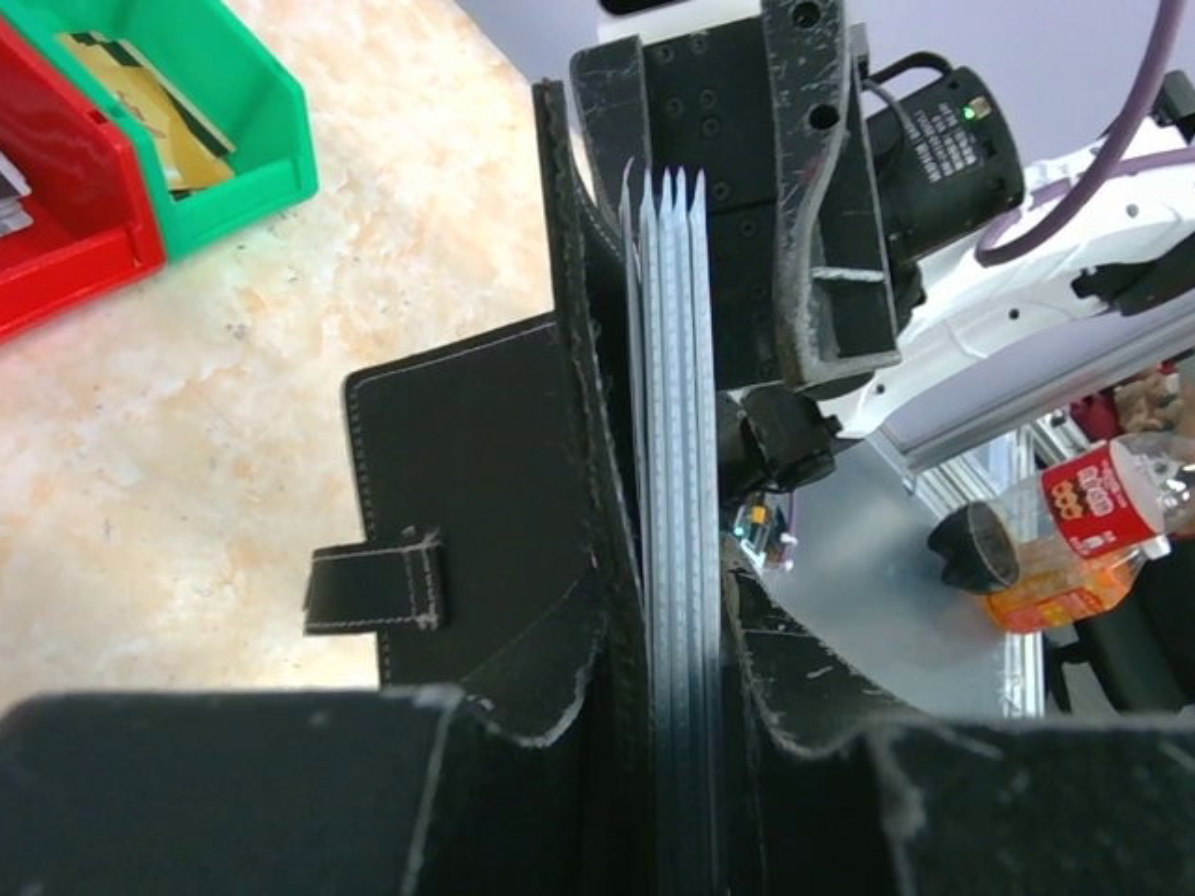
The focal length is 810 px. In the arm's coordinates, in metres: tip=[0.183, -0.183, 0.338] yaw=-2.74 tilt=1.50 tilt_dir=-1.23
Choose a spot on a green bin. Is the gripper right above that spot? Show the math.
Green bin: at (213, 215)
Going straight down, the gripper lands at: (212, 820)
Error right in the image ≈ -0.101 m
Error up in the image ≈ 0.299 m
Image right, in the arm's axes = (cos(yaw), sin(yaw)) = (cos(-2.74), sin(-2.74)) = (-0.920, -0.391)
Image up, in the arm's axes = (-sin(yaw), cos(yaw)) = (0.391, -0.920)
Move = error right × image right + error up × image up = -0.101 × (-0.920, -0.391) + 0.299 × (0.391, -0.920) = (0.210, -0.236) m
New position = tip + move = (0.183, -0.183) + (0.210, -0.236) = (0.393, -0.419) m
Length of the move = √(0.210² + (-0.236)²) = 0.316 m
Lined up (within 0.02 m)? 0.316 ≥ 0.02, so no
